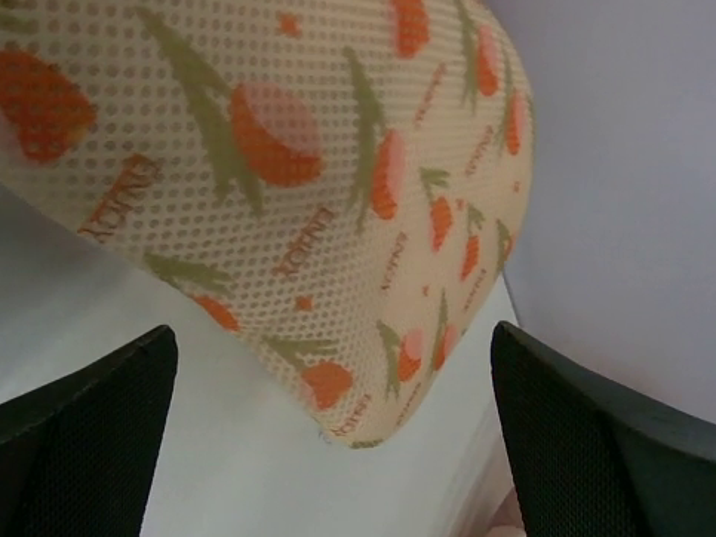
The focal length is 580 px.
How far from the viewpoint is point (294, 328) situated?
168 mm

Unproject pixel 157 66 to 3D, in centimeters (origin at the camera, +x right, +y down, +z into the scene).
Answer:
(-3.9, -3.9, 11.0)

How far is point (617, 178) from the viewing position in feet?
1.013

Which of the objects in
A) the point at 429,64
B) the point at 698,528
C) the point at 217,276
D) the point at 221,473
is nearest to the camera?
the point at 698,528

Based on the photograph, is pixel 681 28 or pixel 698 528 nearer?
pixel 698 528

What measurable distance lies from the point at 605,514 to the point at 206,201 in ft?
0.316

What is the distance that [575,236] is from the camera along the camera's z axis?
370mm

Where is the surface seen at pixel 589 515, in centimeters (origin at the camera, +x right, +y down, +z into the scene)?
(3.6, 3.9, 9.3)

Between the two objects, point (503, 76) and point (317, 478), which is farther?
point (317, 478)

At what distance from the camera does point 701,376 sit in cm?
44.4

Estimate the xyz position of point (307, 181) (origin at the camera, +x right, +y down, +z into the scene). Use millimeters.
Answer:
(-13, -22, 145)

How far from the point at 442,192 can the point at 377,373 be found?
0.067 metres

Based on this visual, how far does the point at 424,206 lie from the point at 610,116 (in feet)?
0.448

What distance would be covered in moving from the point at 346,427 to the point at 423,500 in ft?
0.688

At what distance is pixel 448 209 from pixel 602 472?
0.440 feet

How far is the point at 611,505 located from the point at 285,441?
17.3cm

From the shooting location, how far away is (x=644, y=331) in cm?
43.0

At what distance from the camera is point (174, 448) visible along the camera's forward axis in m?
0.190

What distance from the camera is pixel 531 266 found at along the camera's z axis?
0.423 m

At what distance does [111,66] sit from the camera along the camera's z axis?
10.4 centimetres

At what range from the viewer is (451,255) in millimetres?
226

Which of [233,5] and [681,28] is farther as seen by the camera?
[681,28]

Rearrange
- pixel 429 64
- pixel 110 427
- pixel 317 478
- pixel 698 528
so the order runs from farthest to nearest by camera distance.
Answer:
pixel 317 478
pixel 429 64
pixel 110 427
pixel 698 528
